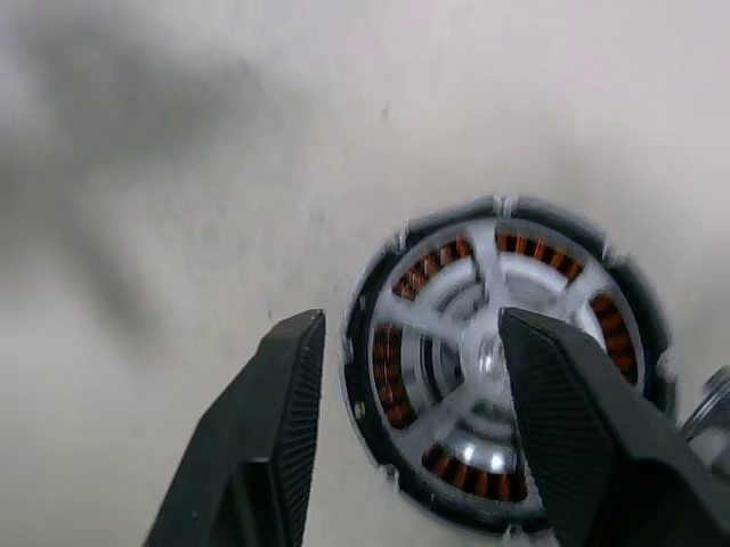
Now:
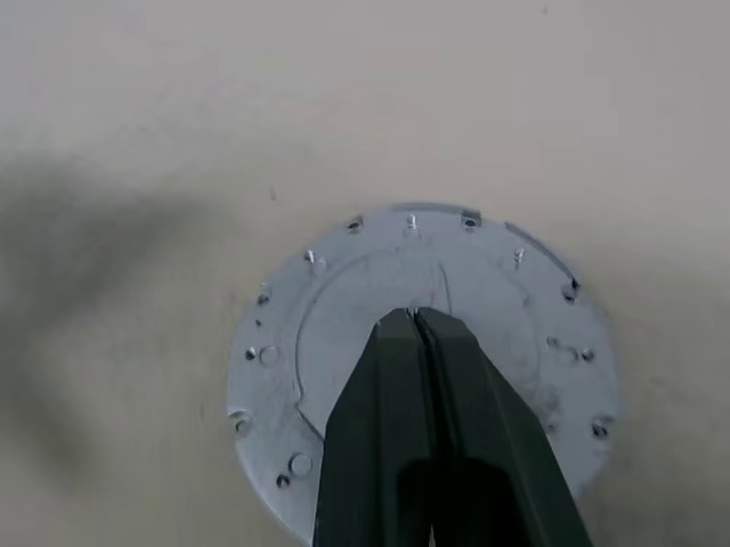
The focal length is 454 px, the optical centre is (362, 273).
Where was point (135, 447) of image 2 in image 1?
[204, 350]
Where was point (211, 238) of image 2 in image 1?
[313, 155]
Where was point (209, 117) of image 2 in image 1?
out of view
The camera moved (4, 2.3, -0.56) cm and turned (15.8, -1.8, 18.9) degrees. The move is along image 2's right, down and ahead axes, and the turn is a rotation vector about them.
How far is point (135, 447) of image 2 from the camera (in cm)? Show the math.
Match in image 1: (204, 350)
Lens distortion: small
Corrected for the turn = (204, 350) rotated by (-15.8, 1.8, -18.9) degrees = (262, 537)
Shift in x = 262 - 135 = 127 px
Pixels from centre = 262 - 362 = -100 px
Depth = (focal length · move right - pixels from centre · move ahead) / shift = (454 · 4 - (-100) · (-0.56)) / 127 = (1816 - 56) / 127 = 1760 / 127 = 13.9 cm
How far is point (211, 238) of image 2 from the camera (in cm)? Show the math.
Match in image 1: (313, 155)
Lens distortion: small
Corrected for the turn = (313, 155) rotated by (-15.8, 1.8, -18.9) degrees = (314, 300)
Shift in x = 314 - 211 = 103 px
Pixels from centre = 314 - 362 = -48 px
Depth = (focal length · move right - pixels from centre · move ahead) / shift = (454 · 4 - (-48) · (-0.56)) / 103 = (1816 - 26.88) / 103 = 1789.12 / 103 = 17.4 cm
